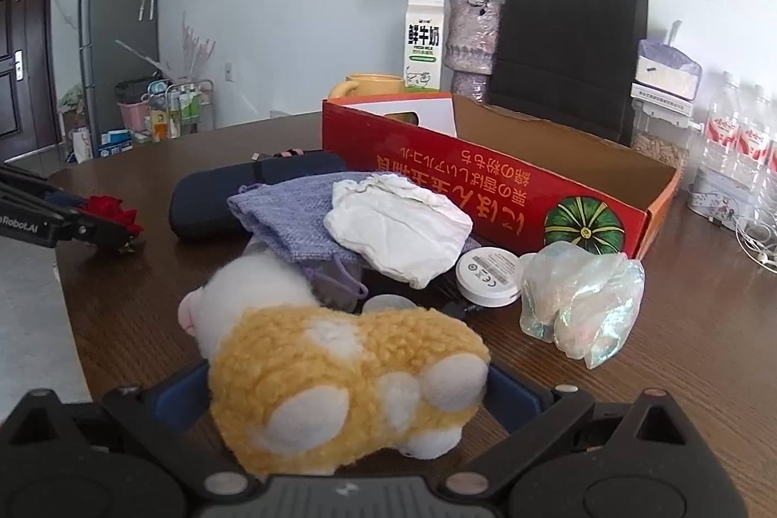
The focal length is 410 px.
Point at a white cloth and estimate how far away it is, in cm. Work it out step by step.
Position in the image: (407, 230)
Opposite edges: (333, 197), (458, 255)
Span in pixels = √((458 - 333)² + (255 - 197)²) = 138 px
Real span ≈ 7.5 cm
Distance = focal length × real span / span in pixels = 410 × 7.5 / 138 = 22.3 cm
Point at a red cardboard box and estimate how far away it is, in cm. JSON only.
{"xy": [530, 180], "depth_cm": 26.0}
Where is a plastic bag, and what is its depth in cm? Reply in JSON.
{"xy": [582, 300], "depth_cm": 17.1}
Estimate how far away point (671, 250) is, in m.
0.323
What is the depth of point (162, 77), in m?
2.337
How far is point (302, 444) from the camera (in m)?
0.098
